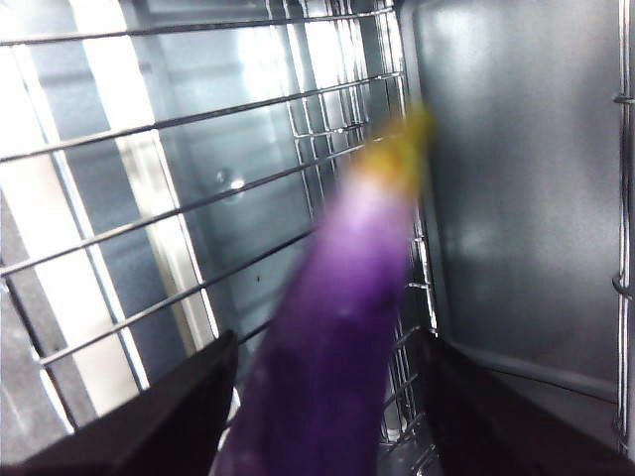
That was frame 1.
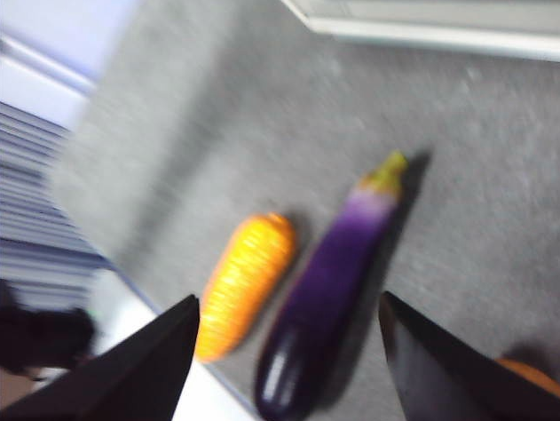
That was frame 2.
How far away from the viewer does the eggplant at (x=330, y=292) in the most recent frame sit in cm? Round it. 26 centimetres
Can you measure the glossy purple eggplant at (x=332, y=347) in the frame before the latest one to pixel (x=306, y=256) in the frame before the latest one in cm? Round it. 3 centimetres
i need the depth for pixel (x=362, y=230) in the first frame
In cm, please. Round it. 14 centimetres
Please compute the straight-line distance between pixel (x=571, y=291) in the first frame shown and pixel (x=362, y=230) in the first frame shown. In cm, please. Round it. 16 centimetres
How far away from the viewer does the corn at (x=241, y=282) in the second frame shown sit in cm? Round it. 32 centimetres
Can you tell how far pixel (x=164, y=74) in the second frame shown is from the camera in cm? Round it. 54 centimetres
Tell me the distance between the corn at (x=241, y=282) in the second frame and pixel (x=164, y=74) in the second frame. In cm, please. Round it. 35 centimetres
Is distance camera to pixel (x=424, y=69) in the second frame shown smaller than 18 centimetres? no
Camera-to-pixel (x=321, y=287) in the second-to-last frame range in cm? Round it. 13 centimetres
